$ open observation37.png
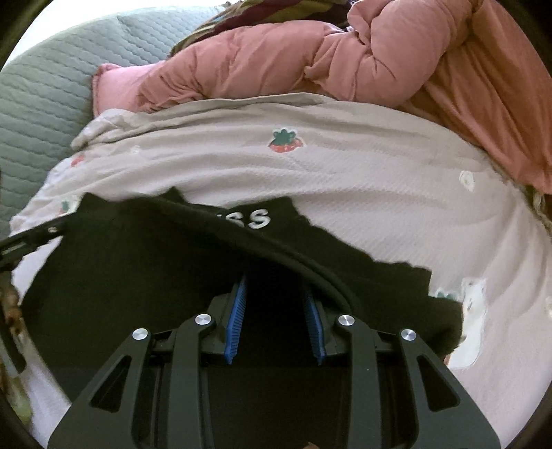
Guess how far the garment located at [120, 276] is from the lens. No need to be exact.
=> ~15 cm
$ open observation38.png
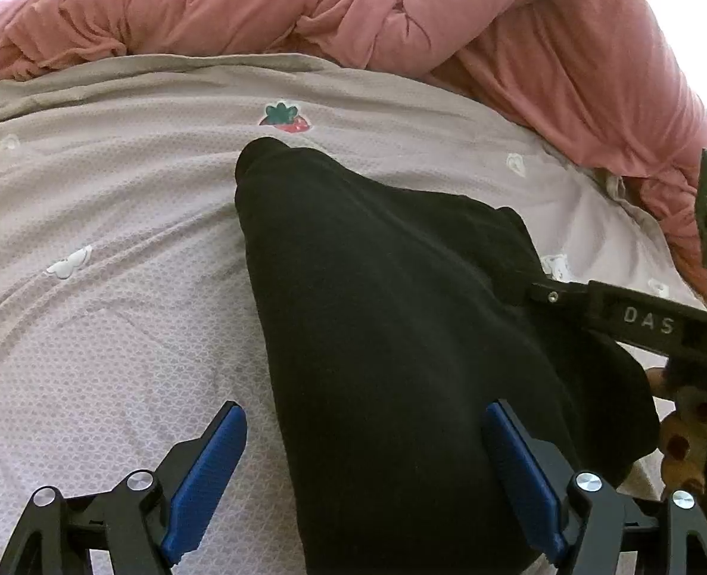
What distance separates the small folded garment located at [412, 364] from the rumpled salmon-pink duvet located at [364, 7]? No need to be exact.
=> ~44 cm
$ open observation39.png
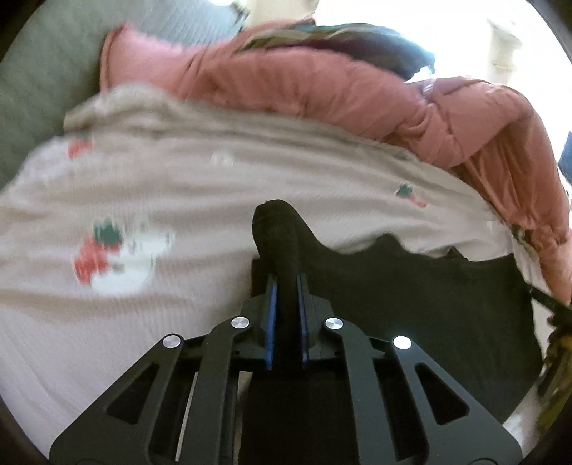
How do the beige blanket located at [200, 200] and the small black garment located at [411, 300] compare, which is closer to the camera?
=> The small black garment
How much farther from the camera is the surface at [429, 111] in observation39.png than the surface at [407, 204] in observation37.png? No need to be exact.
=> 18 cm
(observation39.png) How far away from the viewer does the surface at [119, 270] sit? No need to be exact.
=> ~14 cm
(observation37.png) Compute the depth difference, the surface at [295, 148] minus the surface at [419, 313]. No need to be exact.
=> ~16 cm
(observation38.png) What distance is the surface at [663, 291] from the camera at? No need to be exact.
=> ~33 cm
